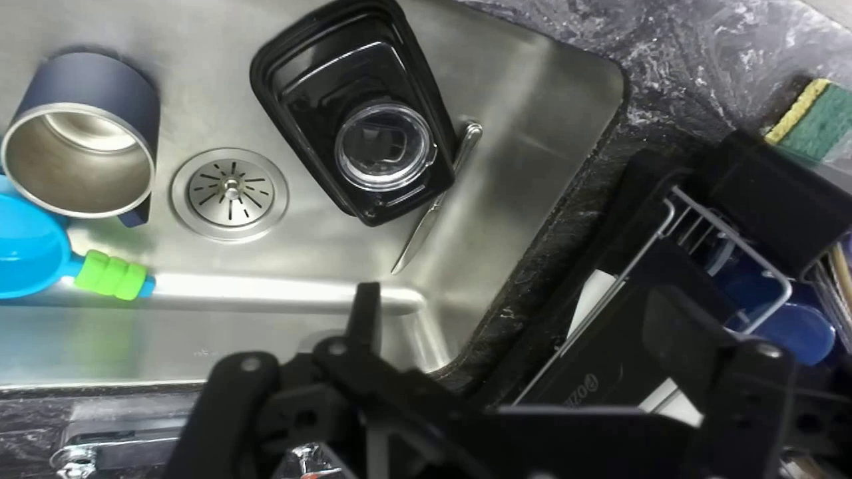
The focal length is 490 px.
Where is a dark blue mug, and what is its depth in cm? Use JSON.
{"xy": [87, 134], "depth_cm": 41.1}
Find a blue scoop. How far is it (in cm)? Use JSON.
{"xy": [30, 247], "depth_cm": 44.6}
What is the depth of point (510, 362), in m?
0.56
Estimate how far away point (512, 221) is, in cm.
52.3
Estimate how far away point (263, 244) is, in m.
0.55
